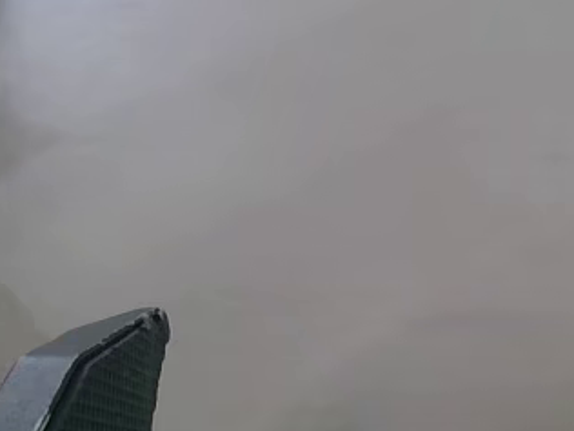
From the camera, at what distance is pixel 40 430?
0.066 meters

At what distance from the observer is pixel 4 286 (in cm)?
21.6

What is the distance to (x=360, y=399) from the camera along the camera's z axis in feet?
0.489

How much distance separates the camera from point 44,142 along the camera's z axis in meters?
0.263

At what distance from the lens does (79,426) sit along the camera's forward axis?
7.1 cm

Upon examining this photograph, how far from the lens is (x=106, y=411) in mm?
79

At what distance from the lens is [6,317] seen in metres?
0.206

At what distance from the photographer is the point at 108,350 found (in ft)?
0.272

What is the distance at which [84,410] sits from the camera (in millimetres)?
73
